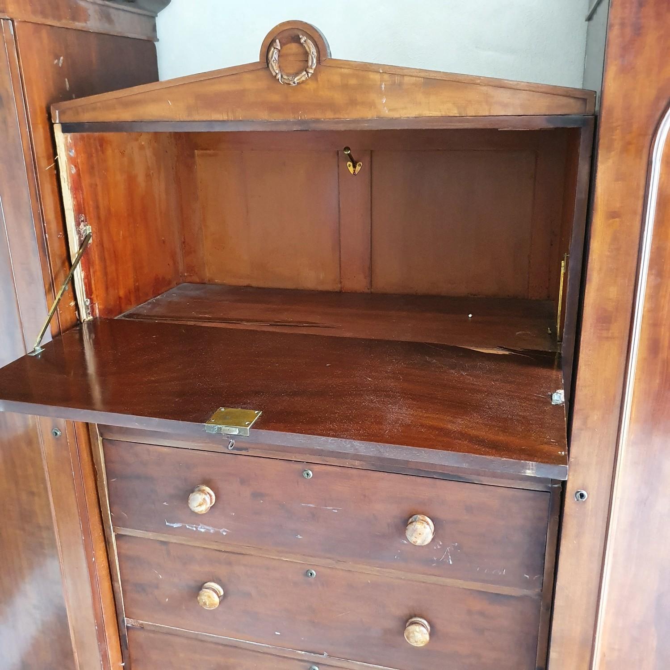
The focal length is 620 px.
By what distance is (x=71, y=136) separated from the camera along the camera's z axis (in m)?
1.09

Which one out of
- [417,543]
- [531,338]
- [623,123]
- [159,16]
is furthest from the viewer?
[159,16]

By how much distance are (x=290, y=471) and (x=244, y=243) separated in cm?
67

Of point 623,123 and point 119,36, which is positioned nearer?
point 623,123

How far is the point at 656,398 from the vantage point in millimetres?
818

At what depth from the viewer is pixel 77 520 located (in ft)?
3.65

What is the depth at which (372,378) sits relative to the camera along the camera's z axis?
0.93 m

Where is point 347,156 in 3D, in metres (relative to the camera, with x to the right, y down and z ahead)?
(0.03, -0.38, 1.32)

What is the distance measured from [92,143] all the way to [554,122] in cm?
81

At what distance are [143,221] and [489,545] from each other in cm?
94

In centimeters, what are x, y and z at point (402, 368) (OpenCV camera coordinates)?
(10, 5, 96)

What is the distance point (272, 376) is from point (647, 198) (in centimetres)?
56

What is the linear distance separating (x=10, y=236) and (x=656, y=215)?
3.24 ft

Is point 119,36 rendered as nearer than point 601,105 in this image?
No

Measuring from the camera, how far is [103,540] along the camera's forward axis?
3.74ft

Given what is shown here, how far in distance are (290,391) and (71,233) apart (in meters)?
0.54

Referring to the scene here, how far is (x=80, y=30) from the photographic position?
112cm

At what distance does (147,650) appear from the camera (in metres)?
1.18

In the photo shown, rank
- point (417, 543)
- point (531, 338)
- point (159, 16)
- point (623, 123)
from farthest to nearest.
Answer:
point (159, 16) > point (531, 338) > point (417, 543) > point (623, 123)

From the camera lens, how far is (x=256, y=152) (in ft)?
4.53

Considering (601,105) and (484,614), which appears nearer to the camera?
(601,105)

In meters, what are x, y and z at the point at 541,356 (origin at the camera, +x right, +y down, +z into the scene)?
(0.33, 0.03, 1.00)

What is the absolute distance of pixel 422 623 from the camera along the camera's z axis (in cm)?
97
